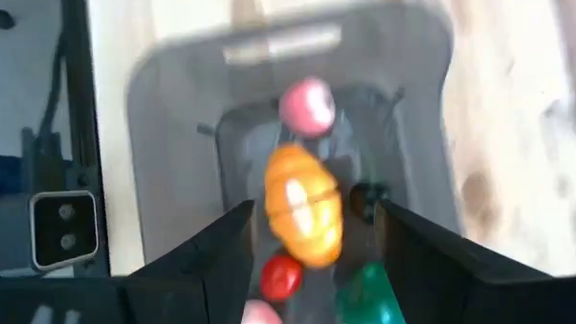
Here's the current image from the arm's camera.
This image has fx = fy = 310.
how far away is the point at (421, 90) from the camera in this shot
Round it. Answer: 0.16 m
Next, the distance between the point at (433, 109) and the point at (176, 238). Round it. Answer: 0.17 m
How far apart are the point at (48, 180) and the point at (568, 247) in real space, point to point? Round it. Answer: 0.32 m
Hey, which is nearer the camera, the point at (209, 5) or the point at (568, 247)? Answer: the point at (568, 247)
What's the distance to the point at (176, 238) from the camera position? Round it. Answer: 0.20 m
